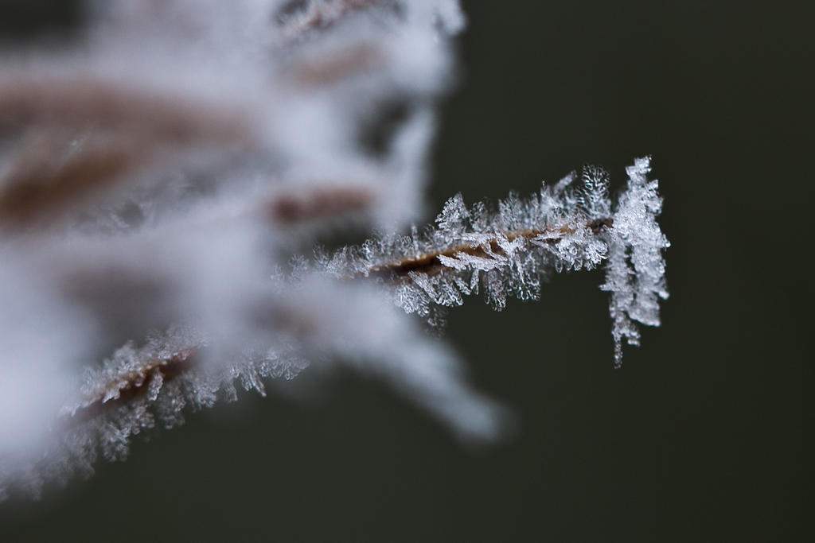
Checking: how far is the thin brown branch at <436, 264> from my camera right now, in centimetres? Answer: approx. 5.3 cm
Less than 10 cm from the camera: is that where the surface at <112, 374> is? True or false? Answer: true
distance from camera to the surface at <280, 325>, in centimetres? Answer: approx. 5.6 cm
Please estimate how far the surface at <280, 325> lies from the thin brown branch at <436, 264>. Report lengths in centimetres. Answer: approx. 1.1 cm
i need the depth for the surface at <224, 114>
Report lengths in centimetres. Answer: approx. 5.8 cm
